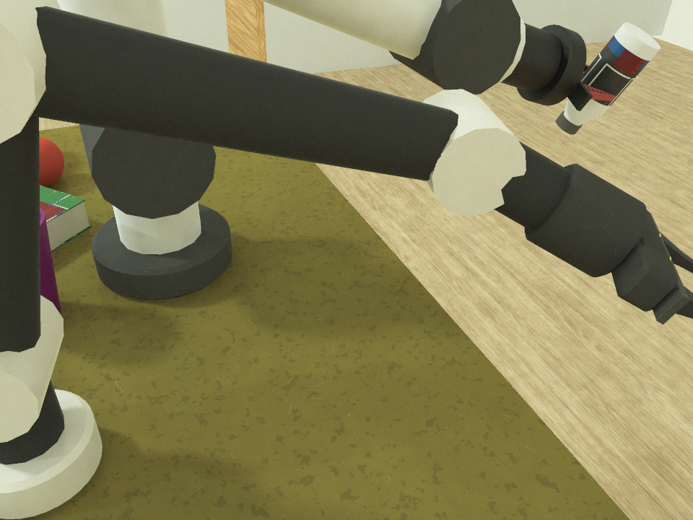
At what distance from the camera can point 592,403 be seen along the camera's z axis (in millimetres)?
1730

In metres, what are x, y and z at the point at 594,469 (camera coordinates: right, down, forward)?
(0.621, 0.525, 1.551)

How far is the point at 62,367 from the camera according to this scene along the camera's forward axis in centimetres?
50.2

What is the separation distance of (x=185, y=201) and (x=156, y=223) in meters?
0.04

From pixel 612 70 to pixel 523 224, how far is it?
0.38 metres

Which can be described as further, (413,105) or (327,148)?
(413,105)

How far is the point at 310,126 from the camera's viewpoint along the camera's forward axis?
33.8 centimetres

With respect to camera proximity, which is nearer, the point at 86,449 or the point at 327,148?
the point at 327,148

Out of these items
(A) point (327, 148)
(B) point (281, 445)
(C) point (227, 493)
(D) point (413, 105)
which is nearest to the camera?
(A) point (327, 148)

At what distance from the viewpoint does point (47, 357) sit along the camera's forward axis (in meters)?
0.37

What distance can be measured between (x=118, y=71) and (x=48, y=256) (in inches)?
11.46

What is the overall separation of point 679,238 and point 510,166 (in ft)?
7.76

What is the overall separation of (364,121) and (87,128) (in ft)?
0.90

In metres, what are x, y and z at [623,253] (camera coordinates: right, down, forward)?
(0.184, -0.004, 0.412)

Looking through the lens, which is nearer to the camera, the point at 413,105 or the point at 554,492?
the point at 413,105

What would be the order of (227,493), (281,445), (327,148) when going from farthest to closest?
(281,445)
(227,493)
(327,148)

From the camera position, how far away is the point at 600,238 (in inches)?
16.16

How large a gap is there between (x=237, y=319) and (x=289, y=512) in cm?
19.9

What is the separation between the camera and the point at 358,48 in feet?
13.07

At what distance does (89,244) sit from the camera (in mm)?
647

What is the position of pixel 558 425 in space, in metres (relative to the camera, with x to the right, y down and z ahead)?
(0.570, 0.444, 1.665)

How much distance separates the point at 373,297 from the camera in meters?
0.58

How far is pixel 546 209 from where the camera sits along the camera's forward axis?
0.41 meters
